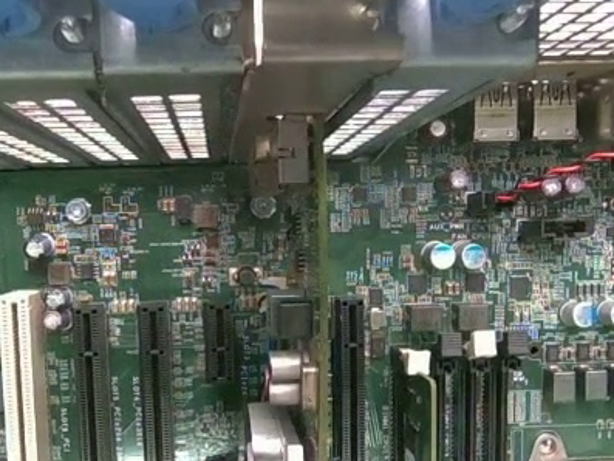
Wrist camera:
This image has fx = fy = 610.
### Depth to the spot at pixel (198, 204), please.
191 millimetres

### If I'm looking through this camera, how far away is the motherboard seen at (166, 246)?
191 millimetres

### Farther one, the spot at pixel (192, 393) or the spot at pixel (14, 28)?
the spot at pixel (192, 393)

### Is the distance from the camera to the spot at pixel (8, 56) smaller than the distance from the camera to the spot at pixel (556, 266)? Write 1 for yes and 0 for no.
1

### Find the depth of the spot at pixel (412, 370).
181 millimetres

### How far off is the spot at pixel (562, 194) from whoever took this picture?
199 millimetres

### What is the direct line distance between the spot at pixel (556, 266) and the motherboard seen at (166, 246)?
127 millimetres

